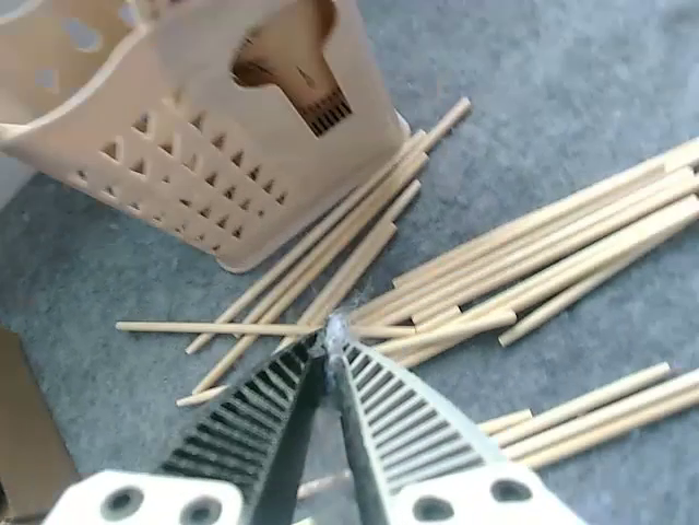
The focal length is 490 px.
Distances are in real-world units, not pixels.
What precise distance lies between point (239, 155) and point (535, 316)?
0.521 feet

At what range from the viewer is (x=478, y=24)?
0.309m

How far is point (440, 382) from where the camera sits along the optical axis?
0.800 ft

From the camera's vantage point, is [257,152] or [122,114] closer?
[122,114]

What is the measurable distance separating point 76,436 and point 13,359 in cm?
7.7

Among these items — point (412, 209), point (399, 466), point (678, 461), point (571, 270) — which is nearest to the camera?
point (399, 466)

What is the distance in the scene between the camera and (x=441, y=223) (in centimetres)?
27.1

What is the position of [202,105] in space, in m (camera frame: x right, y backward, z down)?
(-0.058, -0.197, -0.062)

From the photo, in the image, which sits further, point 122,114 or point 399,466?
point 122,114

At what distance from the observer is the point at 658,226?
22.8 cm

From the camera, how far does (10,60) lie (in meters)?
0.209

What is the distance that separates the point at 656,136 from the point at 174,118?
229 mm

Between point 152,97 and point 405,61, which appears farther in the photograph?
point 405,61

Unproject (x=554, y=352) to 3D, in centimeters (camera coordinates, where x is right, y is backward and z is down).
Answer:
(9.5, -23.1, 4.2)

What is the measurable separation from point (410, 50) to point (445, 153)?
0.276 feet

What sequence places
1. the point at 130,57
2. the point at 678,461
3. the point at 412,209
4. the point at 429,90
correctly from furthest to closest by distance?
1. the point at 429,90
2. the point at 412,209
3. the point at 678,461
4. the point at 130,57

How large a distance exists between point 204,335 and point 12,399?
13.1 centimetres

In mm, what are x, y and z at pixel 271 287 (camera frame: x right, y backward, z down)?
(-47, -297, 15)

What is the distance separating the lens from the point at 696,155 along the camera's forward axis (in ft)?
0.764

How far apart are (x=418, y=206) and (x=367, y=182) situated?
0.035 meters

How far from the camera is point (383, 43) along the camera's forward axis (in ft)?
1.088

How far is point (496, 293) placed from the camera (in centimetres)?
24.8

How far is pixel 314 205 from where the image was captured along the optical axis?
0.294 meters
